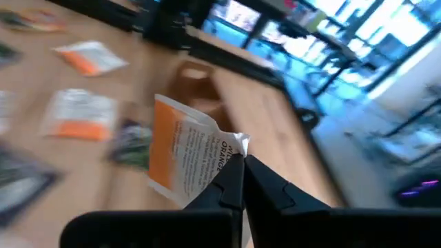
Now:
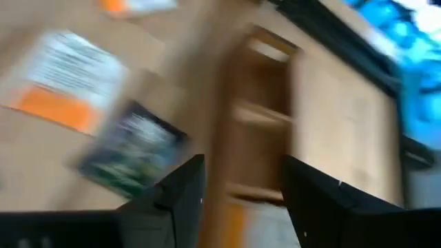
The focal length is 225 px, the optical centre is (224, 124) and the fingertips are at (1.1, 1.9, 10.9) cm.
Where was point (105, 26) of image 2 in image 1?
[88, 82]
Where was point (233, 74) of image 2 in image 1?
[179, 92]
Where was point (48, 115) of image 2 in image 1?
[78, 135]
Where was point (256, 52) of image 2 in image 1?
[188, 77]
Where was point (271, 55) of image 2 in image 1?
[197, 76]
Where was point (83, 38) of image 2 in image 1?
[80, 90]
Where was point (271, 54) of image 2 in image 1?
[197, 76]
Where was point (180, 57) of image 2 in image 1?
[143, 90]
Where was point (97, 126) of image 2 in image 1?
[109, 135]
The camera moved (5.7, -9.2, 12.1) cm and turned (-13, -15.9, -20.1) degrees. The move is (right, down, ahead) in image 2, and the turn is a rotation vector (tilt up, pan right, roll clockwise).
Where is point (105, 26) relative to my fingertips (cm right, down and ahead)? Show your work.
Same point in image 1: (88, 82)
Lens distortion: small
With the camera's turn undone = (88, 82) rotated by (13, 15.9, 20.1) degrees = (184, 1)
Disparity in x = 184 - 105 = 79 px
Pixels from centre = 184 - 224 = -40 px
Depth = (focal length · move right - pixels from centre · move ahead) / disparity = (225 · 5.7 - (-40) · 12.1) / 79 = (1282.5 - (-484)) / 79 = 1766.5 / 79 = 22.4 cm
Right of the camera ≈ -12.1 cm
Down from the camera ≈ -9.9 cm
Offset = (right, down, depth) - fingertips = (-12.1, -9.9, 22.4) - (1.1, 1.9, 10.9) = (-13.2, -11.8, 11.5) cm
Would closing now pinch that exact spot? no
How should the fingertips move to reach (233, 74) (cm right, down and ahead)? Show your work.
Same point in image 1: (179, 92)
Lens distortion: small
With the camera's turn undone = (179, 92) rotated by (13, 15.9, 20.1) degrees = (264, 35)
Disparity in y = 35 - 74 = -39 px
Pixels from centre = 35 - 124 = -89 px
Depth = (focal length · move down - pixels from centre · move ahead) / disparity = (225 · (-9.2) - (-89) · 12.1) / (-39) = (-2070 - (-1076.9)) / (-39) = -993.1 / (-39) = 25.5 cm
Right of the camera ≈ 1.0 cm
Down from the camera ≈ -5.8 cm
Offset = (right, down, depth) - fingertips = (1.0, -5.8, 25.5) - (1.1, 1.9, 10.9) = (-0.1, -7.7, 14.6) cm
Would closing now pinch that exact spot? no
